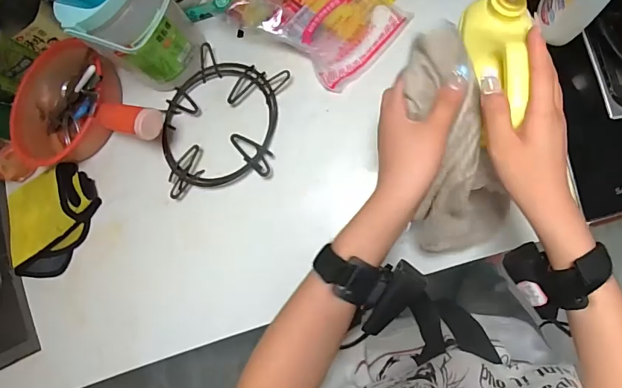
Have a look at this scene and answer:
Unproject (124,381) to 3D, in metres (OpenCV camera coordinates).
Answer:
(-0.673, 0.573, 1.393)

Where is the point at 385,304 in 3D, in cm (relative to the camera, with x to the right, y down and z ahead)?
(6.5, 9.6, 38.9)

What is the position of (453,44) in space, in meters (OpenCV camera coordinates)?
(0.109, -0.129, 0.361)

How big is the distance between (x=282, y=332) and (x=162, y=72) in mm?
379

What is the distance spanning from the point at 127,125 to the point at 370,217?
0.31 metres

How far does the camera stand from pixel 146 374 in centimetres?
137.4

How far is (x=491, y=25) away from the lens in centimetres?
36.5

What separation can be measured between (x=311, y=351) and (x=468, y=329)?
0.599 feet

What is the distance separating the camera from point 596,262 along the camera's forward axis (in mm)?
297

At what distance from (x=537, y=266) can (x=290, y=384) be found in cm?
23.0

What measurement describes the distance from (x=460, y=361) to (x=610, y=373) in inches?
5.03

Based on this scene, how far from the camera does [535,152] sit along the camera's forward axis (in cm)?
31.0

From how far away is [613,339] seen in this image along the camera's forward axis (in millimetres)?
290

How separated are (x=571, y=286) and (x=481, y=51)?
0.22 metres

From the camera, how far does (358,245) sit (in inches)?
14.49

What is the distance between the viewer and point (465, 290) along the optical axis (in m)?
0.82

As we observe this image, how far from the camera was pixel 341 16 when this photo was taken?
557 mm

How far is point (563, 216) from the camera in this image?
0.31 m
